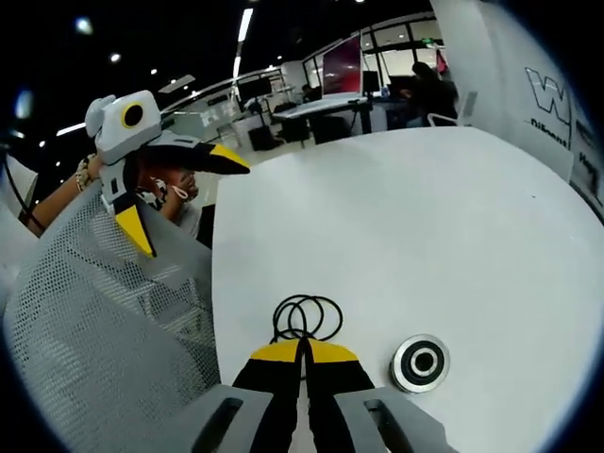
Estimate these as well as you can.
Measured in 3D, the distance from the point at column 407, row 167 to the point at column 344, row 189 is fourteen centimetres.
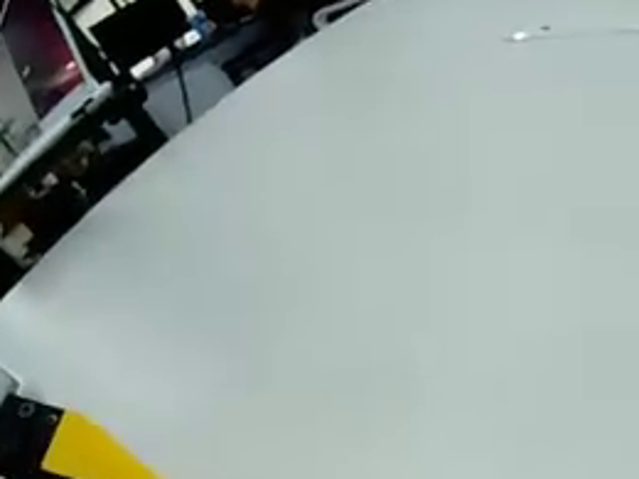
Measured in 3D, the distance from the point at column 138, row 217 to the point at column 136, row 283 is fourteen centimetres.
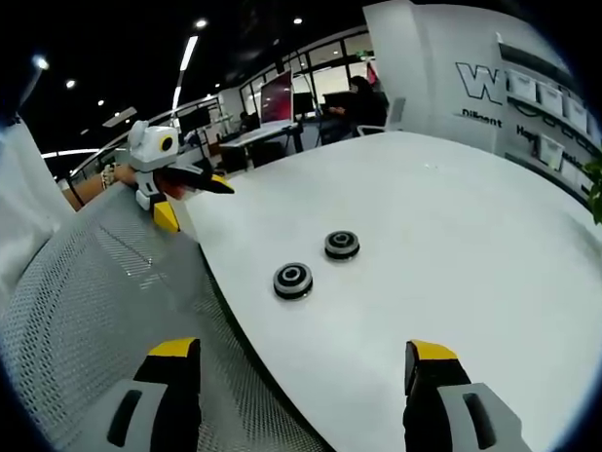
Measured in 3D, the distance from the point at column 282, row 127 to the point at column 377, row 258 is sixty-three centimetres.
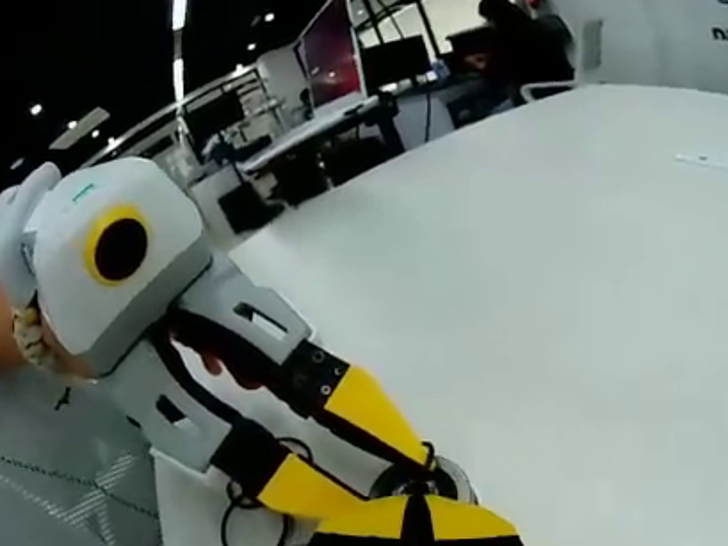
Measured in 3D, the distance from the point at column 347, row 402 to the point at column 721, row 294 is twenty-one centimetres.
